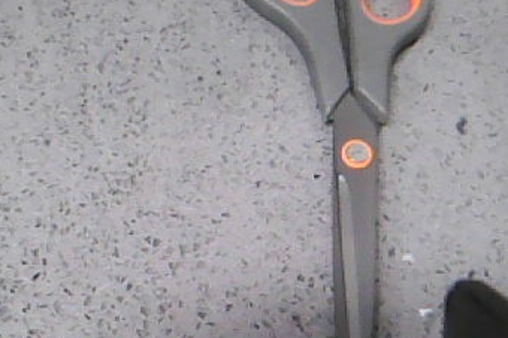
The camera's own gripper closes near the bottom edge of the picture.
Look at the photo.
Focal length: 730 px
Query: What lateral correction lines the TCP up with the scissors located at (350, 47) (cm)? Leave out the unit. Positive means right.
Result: 5.2
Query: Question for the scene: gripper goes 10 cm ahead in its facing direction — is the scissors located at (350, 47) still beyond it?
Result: yes
